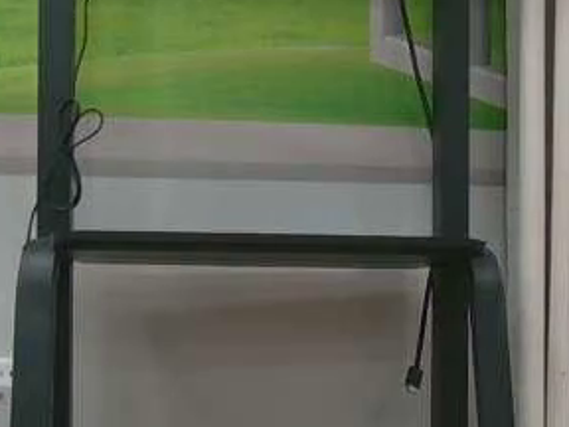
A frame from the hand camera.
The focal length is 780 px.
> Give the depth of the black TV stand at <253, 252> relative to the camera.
Looking through the camera, the black TV stand at <253, 252> is about 83.3 centimetres away.
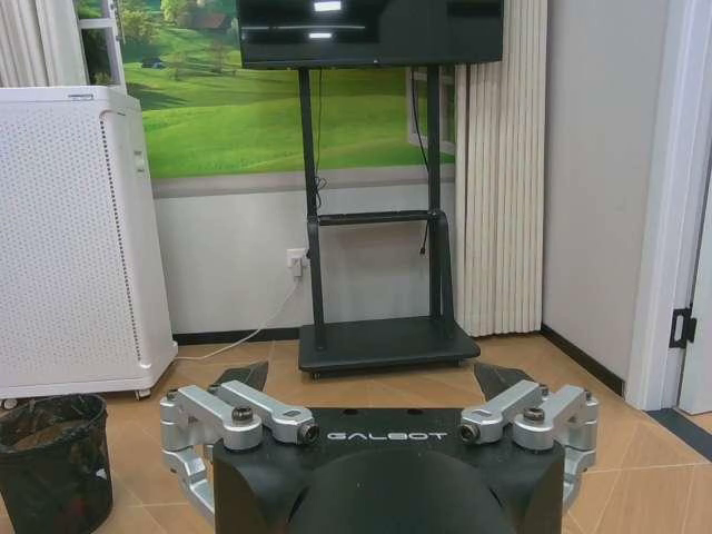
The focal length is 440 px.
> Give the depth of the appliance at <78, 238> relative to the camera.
Looking through the camera, the appliance at <78, 238> is about 137.1 centimetres away.
